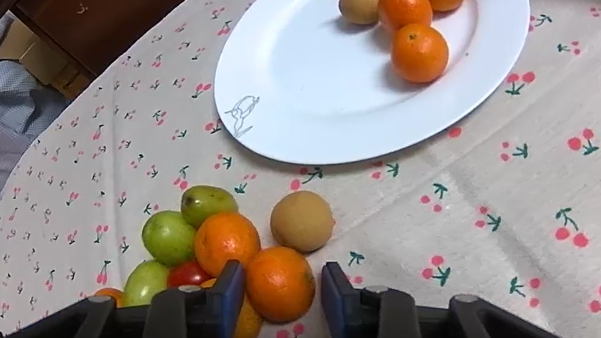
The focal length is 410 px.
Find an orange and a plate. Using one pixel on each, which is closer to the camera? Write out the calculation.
Orange: pixel (281, 284), depth ~ 15.7 cm
Plate: pixel (314, 90), depth ~ 23.4 cm
Compare the depths: 15.7 < 23.4
Answer: orange
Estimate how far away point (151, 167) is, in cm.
28.5
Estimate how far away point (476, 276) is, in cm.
14.1
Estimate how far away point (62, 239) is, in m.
0.307
